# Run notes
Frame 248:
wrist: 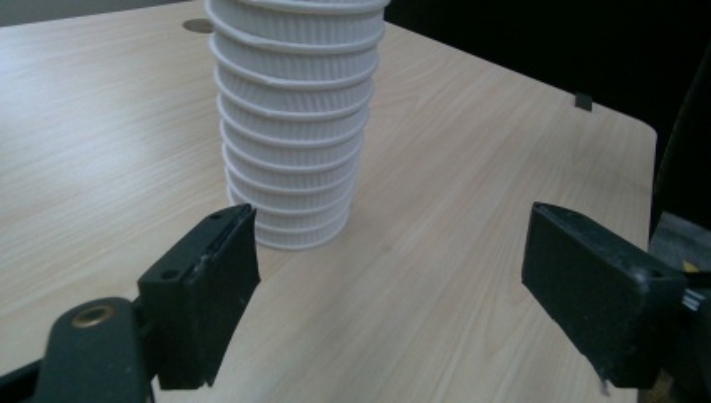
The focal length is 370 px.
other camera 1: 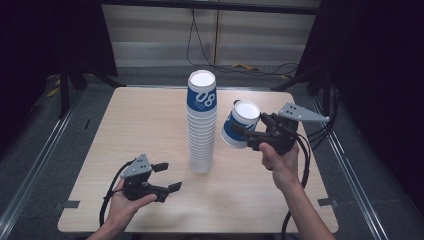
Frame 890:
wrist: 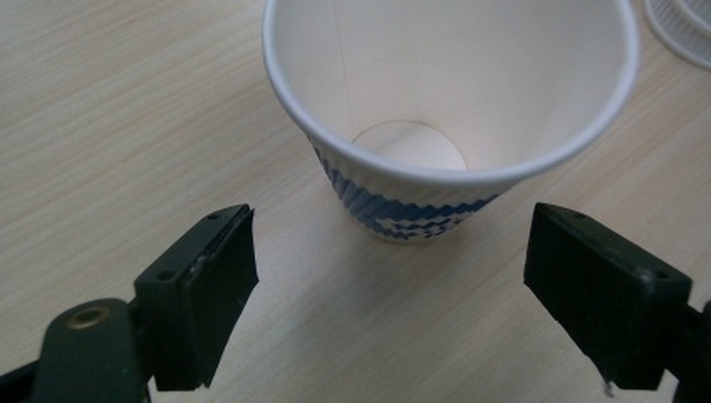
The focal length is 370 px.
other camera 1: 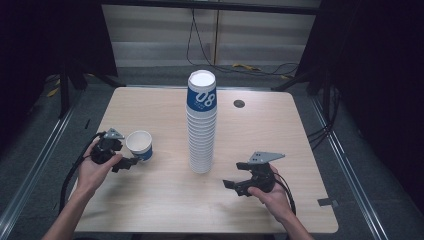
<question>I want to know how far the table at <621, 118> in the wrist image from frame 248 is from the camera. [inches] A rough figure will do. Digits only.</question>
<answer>17</answer>
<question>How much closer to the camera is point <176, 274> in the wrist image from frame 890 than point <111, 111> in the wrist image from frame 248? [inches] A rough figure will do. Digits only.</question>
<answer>9</answer>
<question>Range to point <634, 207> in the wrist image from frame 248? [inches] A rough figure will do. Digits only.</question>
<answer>12</answer>
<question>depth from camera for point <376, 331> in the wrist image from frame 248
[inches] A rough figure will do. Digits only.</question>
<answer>8</answer>
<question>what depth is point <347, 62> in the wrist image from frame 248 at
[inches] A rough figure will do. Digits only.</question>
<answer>6</answer>
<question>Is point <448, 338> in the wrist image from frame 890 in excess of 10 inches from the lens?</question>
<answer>No</answer>
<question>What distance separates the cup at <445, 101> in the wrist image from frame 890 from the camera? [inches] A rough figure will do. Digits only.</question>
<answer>6</answer>
